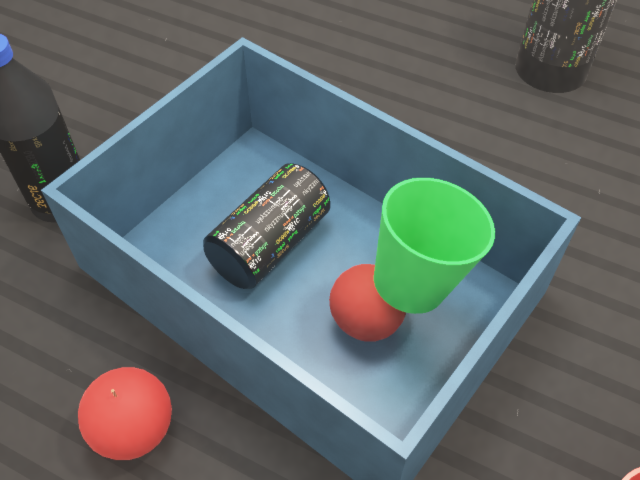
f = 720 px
Is the can at (267, 226) in front of the spot at (591, 143), as seen from the camera?
Answer:
yep
Q: distance between the cup at (432, 233) and the spot at (257, 79)? Use a full sentence.
Answer:
Measured point to point, the cup at (432, 233) and the spot at (257, 79) are 26.7 centimetres apart.
What depth does the camera see the spot at (253, 78) at? Use a full sentence.
Answer:
In camera coordinates, the spot at (253, 78) has a depth of 75.9 centimetres.
What is the distance between the camera and the cup at (432, 233)? Use a full sentence.
Answer:
From the lens, the cup at (432, 233) is about 62.1 centimetres away.
